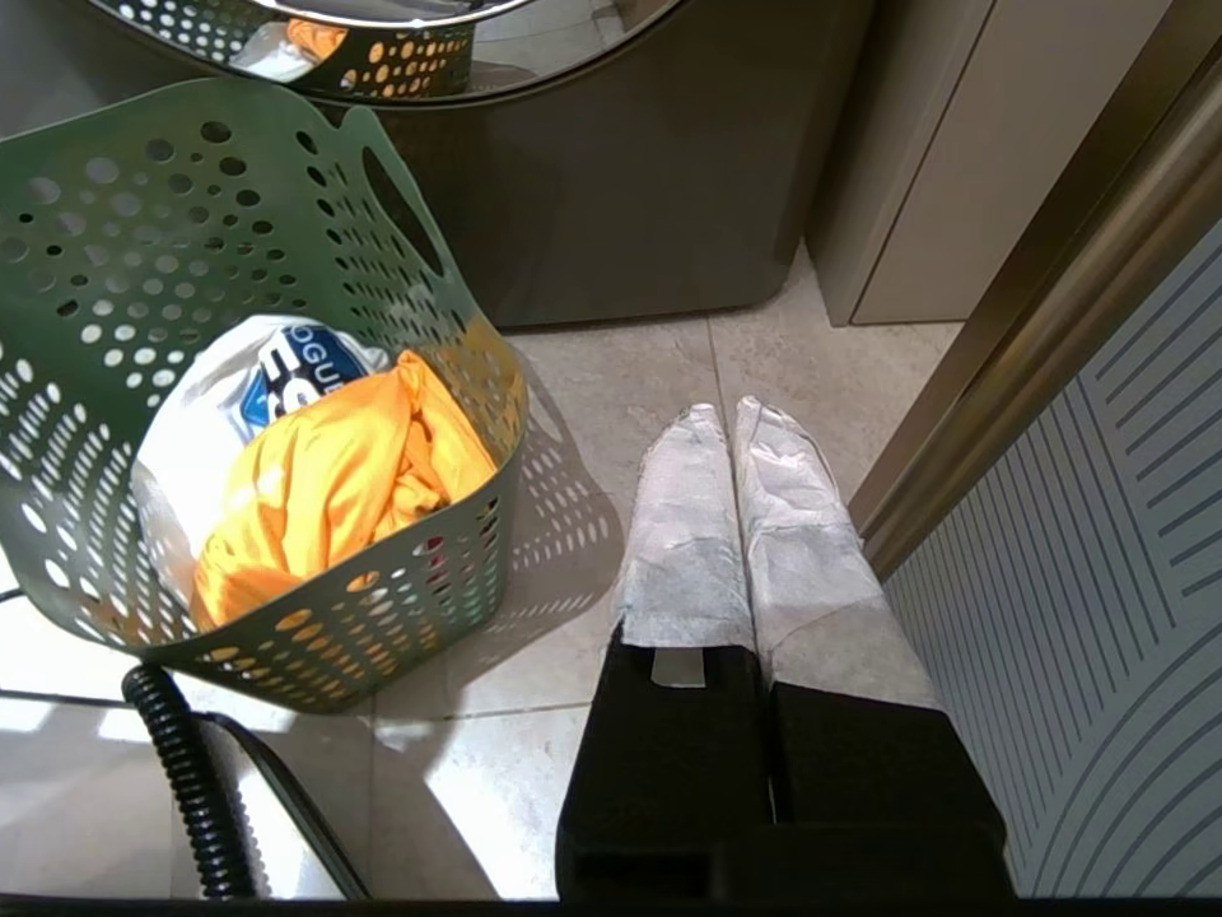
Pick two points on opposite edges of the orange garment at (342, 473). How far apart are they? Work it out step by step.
Physical span ~ 21.3 cm
Edge pixels: (204, 547), (461, 410)
Apparent span = sqrt((461 - 204)**2 + (547 - 410)**2) = 291 px
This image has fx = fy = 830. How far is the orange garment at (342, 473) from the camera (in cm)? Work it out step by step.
Distance = focal length * physical span / apparent span = 830 * 21.3 / 291 = 60.8 cm
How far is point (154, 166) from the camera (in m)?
0.59
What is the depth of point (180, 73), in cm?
55.7
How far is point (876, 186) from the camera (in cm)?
76.2
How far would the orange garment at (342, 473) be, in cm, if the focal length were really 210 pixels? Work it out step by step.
Distance = focal length * physical span / apparent span = 210 * 21.3 / 291 = 15.4 cm
